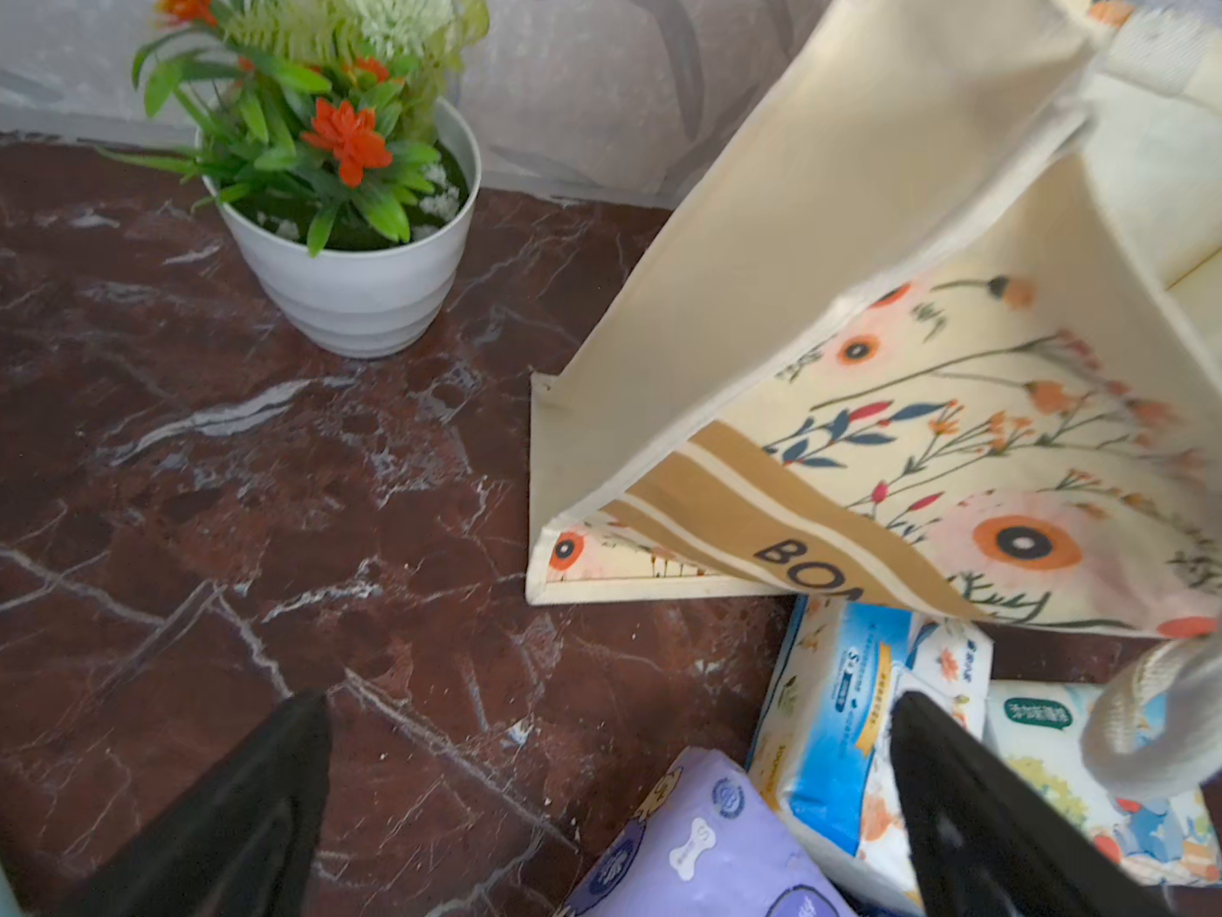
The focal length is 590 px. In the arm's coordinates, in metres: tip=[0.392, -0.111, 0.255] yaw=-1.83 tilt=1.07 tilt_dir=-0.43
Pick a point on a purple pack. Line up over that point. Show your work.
Purple pack: pixel (703, 857)
Going straight down, the gripper lands at: (472, 773)
Error right in the picture ≈ 0.095 m
Error up in the picture ≈ -0.030 m
Picture right, in the arm's axes = (cos(yaw), sin(yaw)) = (cos(-1.83), sin(-1.83)) = (-0.256, -0.967)
Picture up, in the arm's axes = (-sin(yaw), cos(yaw)) = (0.967, -0.256)
Move = error right × picture right + error up × picture up = 0.095 × (-0.256, -0.967) + (-0.030) × (0.967, -0.256) = (-0.053, -0.084) m
New position = tip + move = (0.392, -0.111) + (-0.053, -0.084) = (0.339, -0.195) m
Length of the move = √((-0.053)² + (-0.084)²) = 0.099 m
Lined up before the move (within 0.02 m)? 0.099 ≥ 0.02, so no
